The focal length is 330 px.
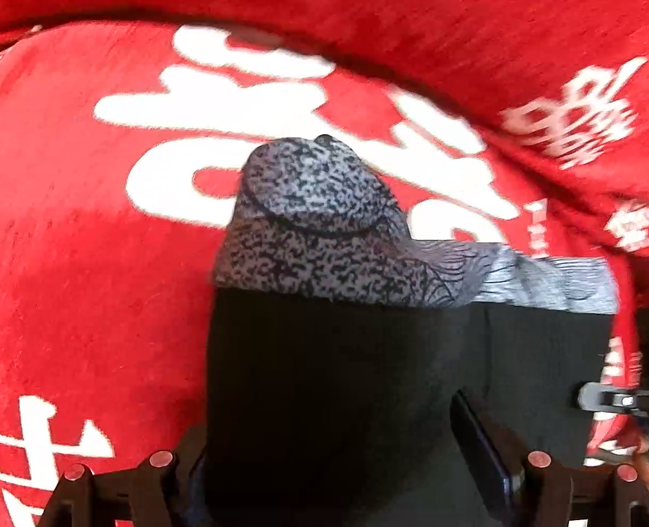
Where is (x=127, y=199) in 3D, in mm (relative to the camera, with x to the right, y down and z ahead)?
(-107, -38, 154)

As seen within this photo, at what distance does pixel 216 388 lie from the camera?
0.081 m

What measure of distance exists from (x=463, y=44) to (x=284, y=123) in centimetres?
14.7

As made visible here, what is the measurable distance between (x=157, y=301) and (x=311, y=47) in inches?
8.76

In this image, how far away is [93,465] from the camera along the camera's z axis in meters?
0.115

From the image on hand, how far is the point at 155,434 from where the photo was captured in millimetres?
135

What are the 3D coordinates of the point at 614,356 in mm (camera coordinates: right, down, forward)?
(545, 156, 420)

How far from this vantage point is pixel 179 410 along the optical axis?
0.144 metres

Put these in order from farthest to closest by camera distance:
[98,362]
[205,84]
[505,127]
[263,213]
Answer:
[505,127], [205,84], [98,362], [263,213]

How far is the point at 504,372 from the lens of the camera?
0.143 metres

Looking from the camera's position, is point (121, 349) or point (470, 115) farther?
point (470, 115)

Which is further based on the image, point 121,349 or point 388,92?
point 388,92

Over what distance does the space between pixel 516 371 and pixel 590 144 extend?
1.041ft

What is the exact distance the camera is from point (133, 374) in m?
0.138

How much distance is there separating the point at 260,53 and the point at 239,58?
19 mm

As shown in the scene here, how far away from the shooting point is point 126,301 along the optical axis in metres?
0.144

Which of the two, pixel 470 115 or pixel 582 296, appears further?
pixel 470 115

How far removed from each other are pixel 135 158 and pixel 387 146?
177 millimetres

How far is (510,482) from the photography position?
56 mm

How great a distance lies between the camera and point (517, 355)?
14.4 centimetres

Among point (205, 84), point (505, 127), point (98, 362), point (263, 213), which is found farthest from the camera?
point (505, 127)

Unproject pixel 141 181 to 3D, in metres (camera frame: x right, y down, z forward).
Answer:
(-0.102, -0.048, 0.159)

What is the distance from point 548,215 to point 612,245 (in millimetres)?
254
